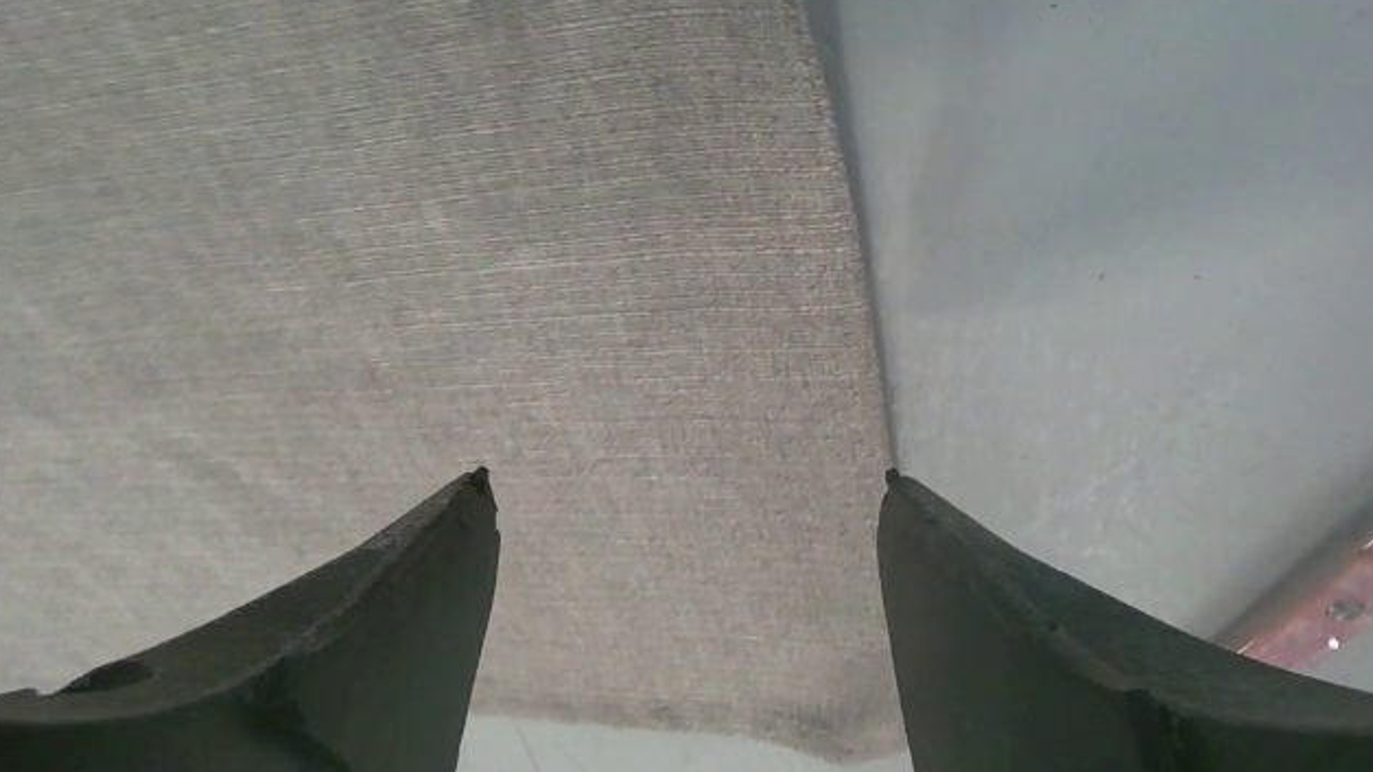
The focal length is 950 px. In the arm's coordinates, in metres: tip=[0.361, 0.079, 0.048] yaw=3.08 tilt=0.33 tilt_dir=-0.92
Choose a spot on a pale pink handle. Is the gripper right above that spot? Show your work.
Pale pink handle: at (1371, 580)
Spot straight below the gripper: (727, 363)
Gap right in the image ≈ 0.121 m
Gap up in the image ≈ -0.026 m
Image right, in the arm's axes = (cos(yaw), sin(yaw)) = (cos(3.08), sin(3.08)) = (-0.998, 0.062)
Image up, in the arm's axes = (-sin(yaw), cos(yaw)) = (-0.062, -0.998)
Move = gap right × image right + gap up × image up = 0.121 × (-0.998, 0.062) + (-0.026) × (-0.062, -0.998) = (-0.119, 0.033) m
Target = tip + move = (0.361, 0.079) + (-0.119, 0.033) = (0.242, 0.112) m
Distance to move = √((-0.119)² + 0.033²) = 0.123 m
Lined up (within 0.02 m)? 0.123 ≥ 0.02, so no
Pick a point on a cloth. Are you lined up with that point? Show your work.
Cloth: at (302, 180)
Spot straight below the gripper: (727, 363)
Gap right in the image ≈ -0.078 m
Gap up in the image ≈ 0.030 m
Image right, in the arm's axes = (cos(yaw), sin(yaw)) = (cos(3.08), sin(3.08)) = (-0.998, 0.062)
Image up, in the arm's axes = (-sin(yaw), cos(yaw)) = (-0.062, -0.998)
Move = gap right × image right + gap up × image up = -0.078 × (-0.998, 0.062) + 0.030 × (-0.062, -0.998) = (0.076, -0.035) m
Target = tip + move = (0.361, 0.079) + (0.076, -0.035) = (0.437, 0.044) m
Distance to move = √(0.076² + (-0.035)²) = 0.084 m
Lined up (within 0.02 m)? 0.084 ≥ 0.02, so no
